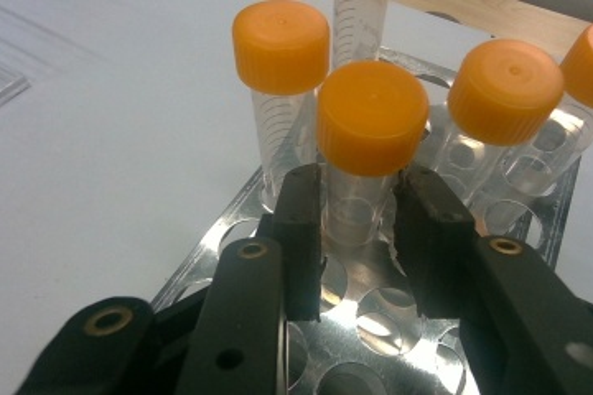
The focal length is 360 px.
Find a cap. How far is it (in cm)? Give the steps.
Position in the image: (506, 92)
Opposite edges: (481, 140), (529, 44)
Apparent span = √((529 - 481)² + (140 - 44)²) = 107 px
Real span ≈ 2.2 cm
Depth = focal length × real span / apparent span = 360 × 2.2 / 107 = 7.4 cm
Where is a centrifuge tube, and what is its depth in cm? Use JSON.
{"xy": [280, 28], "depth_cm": 7.2}
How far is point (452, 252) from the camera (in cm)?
7.7
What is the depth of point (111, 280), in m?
0.176
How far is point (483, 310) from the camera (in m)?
0.067
